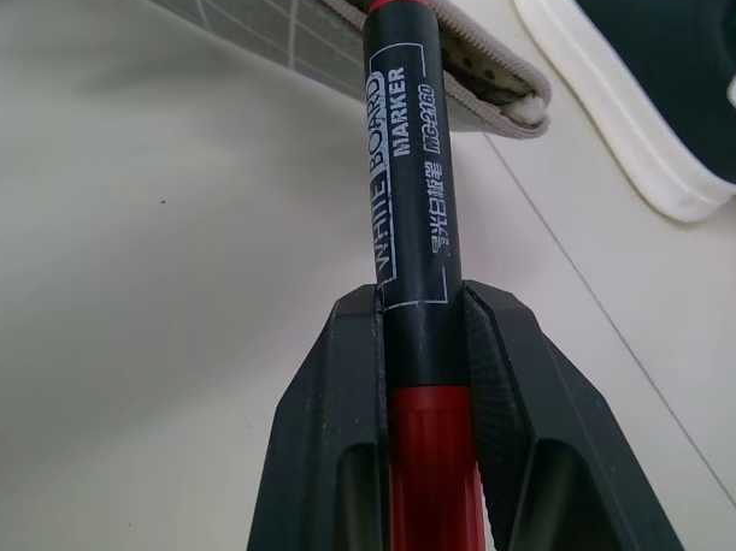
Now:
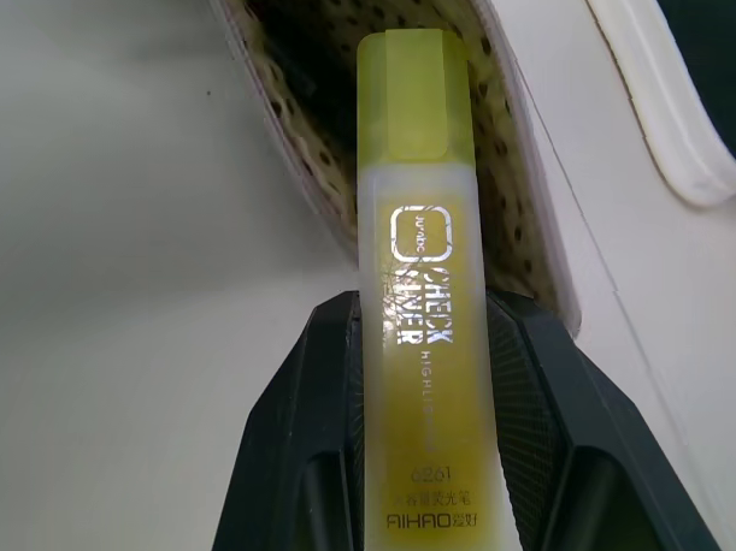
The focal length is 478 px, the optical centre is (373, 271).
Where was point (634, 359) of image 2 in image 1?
[647, 393]
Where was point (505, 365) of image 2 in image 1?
on the gripper
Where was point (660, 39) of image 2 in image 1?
[614, 72]
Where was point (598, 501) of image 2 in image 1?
on the gripper
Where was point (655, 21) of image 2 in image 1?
[606, 56]
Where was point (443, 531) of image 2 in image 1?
out of view
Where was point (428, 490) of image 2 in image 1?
out of view
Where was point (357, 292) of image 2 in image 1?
on the gripper
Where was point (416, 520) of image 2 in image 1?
out of view
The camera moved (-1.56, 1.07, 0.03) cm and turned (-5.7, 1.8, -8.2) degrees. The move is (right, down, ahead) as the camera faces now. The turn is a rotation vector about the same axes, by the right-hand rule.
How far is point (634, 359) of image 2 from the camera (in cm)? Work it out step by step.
Match in image 1: (647, 393)
Lens distortion: small
With the camera's turn undone = (647, 393) rotated by (5.7, -1.8, 8.2) degrees = (605, 377)
Shift in x = 605 − 634 = -29 px
Pixels from centre = 605 − 373 = 232 px
Depth = (focal length × move right − pixels from centre × move ahead) / shift = (478 × (-1.56) − 232 × 0.03) / (-29) = (-745.68 − 6.96) / (-29) = -752.64 / (-29) = 26.0 cm
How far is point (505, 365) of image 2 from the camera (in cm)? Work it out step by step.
Match in image 1: it moves with the camera, so can't triangulate
Depth ≈ 7.9 cm
